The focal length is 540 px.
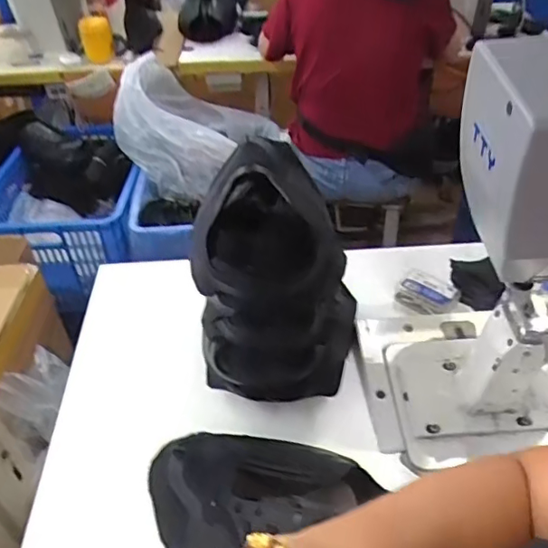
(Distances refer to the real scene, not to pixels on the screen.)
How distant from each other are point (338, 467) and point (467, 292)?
0.35 meters

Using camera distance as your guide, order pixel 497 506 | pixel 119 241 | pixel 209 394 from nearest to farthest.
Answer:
pixel 497 506, pixel 209 394, pixel 119 241

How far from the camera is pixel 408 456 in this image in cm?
63.6

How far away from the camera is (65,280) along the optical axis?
147.4cm

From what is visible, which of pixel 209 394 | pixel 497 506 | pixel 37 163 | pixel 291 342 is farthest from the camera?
pixel 37 163

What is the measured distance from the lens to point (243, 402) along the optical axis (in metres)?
0.70

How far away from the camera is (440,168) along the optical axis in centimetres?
188.9

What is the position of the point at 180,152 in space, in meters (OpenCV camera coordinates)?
(-0.272, -0.354, 1.586)

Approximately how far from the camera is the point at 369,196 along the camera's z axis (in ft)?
5.16

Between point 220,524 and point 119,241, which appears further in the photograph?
point 119,241

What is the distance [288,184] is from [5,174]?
1.33 meters

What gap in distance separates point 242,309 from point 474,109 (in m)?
0.31

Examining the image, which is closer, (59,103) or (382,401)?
(382,401)

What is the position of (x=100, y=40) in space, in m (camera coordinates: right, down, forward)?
(-0.580, -0.782, 1.826)

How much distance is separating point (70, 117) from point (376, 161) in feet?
3.76

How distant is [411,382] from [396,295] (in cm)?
17.1

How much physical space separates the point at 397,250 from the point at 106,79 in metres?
1.31

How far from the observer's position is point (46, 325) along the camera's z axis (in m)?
1.44

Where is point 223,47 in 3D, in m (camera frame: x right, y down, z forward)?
(-0.184, -0.829, 1.999)

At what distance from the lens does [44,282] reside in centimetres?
146.6

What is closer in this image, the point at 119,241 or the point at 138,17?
the point at 119,241

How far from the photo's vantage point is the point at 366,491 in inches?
22.45

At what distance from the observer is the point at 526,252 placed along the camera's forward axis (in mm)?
438
